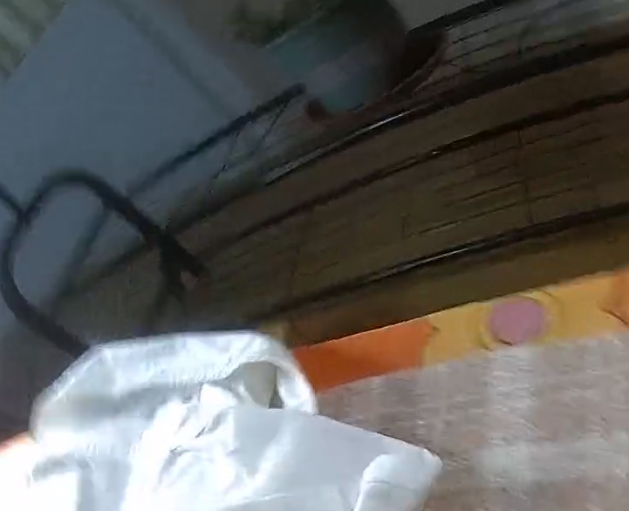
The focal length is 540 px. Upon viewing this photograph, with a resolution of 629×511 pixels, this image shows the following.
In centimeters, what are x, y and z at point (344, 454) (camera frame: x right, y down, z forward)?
(0.8, 5.2, 13.4)

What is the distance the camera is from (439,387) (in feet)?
0.471

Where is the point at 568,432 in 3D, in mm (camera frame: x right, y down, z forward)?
(60, 39, 111)

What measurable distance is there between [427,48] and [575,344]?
1.684 ft

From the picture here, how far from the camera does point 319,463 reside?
13.7 cm

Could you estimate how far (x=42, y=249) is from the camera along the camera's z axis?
960mm

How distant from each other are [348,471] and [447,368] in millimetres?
41

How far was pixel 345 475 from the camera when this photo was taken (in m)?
0.130

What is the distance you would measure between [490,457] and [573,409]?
24 mm

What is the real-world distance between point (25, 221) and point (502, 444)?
937 millimetres

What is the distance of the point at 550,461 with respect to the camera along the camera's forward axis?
10.9cm

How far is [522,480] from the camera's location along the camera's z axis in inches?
4.33

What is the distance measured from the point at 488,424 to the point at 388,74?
0.491 m

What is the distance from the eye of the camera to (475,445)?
0.409 ft

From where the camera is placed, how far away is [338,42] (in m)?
0.534

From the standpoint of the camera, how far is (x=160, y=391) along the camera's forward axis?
7.75 inches

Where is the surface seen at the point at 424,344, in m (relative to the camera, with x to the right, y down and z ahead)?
(0.033, 0.026, 0.159)
